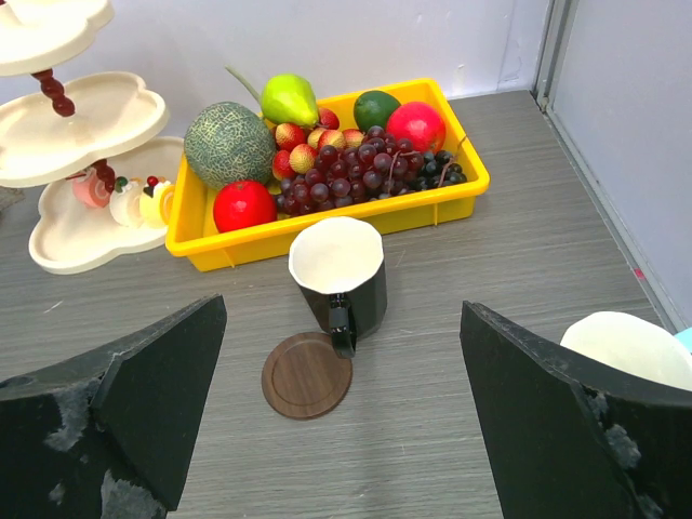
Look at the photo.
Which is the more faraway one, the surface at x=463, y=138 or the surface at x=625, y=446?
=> surface at x=463, y=138
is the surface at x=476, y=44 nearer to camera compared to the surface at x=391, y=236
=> no
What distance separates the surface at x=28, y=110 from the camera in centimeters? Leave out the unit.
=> 56.8
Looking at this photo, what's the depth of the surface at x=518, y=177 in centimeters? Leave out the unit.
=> 55.2
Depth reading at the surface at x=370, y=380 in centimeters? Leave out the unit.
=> 40.5
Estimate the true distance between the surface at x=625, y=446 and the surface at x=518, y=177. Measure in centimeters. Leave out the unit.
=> 54.0
